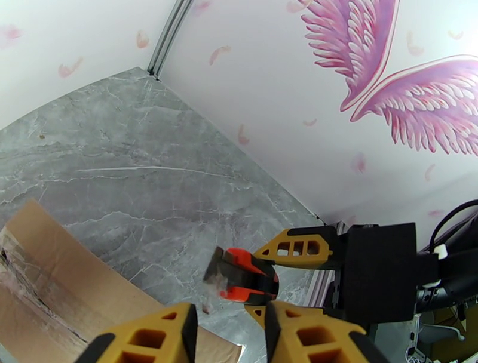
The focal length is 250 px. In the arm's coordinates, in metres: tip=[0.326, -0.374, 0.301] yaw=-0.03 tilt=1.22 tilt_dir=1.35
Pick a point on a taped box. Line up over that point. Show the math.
Taped box: pixel (62, 297)
Where the gripper would land: (138, 335)
Error right in the image ≈ -0.087 m
Error up in the image ≈ 0.005 m
Image right, in the arm's axes = (cos(yaw), sin(yaw)) = (cos(-0.03), sin(-0.03)) = (1.000, -0.030)
Image up, in the arm's axes = (-sin(yaw), cos(yaw)) = (0.030, 1.000)
Move = error right × image right + error up × image up = -0.087 × (1.000, -0.030) + 0.005 × (0.030, 1.000) = (-0.087, 0.008) m
Target = tip + move = (0.326, -0.374) + (-0.087, 0.008) = (0.239, -0.366) m
Length of the move = √((-0.087)² + 0.008²) = 0.087 m
Lined up to begin with (within 0.02 m)? 0.087 ≥ 0.02, so no
